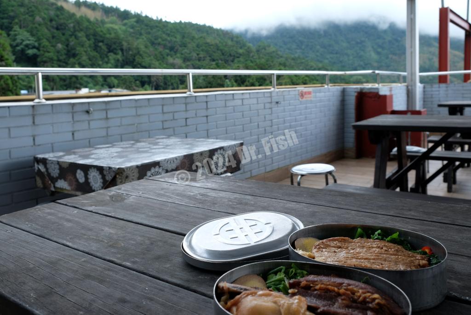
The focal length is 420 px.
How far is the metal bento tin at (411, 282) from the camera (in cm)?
54.2
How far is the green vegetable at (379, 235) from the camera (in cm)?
69.2
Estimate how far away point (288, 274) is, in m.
0.559
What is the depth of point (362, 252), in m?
0.618
